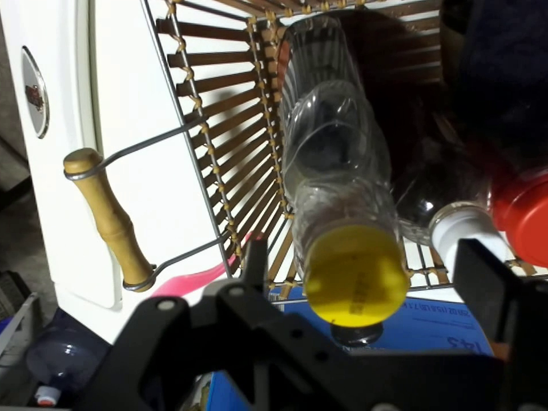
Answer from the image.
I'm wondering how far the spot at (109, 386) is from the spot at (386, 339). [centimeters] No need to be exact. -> Approximately 39 centimeters.
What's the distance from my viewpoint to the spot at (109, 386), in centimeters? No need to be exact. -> It's roughly 9 centimeters from the lens.
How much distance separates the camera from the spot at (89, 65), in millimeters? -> The depth is 399 millimeters.
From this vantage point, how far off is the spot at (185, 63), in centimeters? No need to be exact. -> Looks like 27 centimeters.
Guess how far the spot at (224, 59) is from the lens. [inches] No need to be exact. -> Its depth is about 12 inches.
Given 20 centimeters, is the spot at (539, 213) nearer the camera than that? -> no
